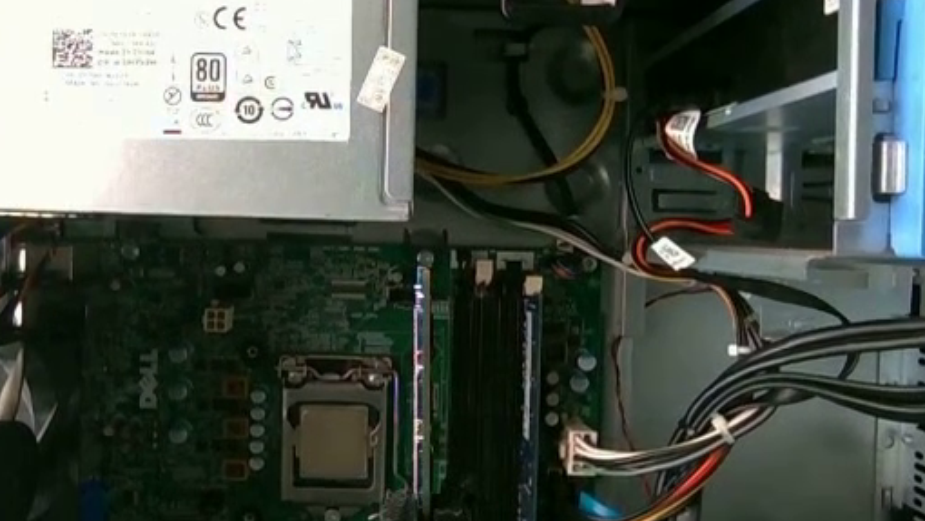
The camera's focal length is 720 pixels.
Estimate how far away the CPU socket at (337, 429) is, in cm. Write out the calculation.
Actual span ≈ 6.6 cm
Edge pixels: (337, 356), (337, 507)
Apparent span = 507 − 356 = 151 px
Depth = focal length × actual span / apparent span = 720 × 6.6 / 151 = 31.5 cm
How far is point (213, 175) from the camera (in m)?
0.178
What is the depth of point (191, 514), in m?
0.321
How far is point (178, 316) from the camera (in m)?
0.320
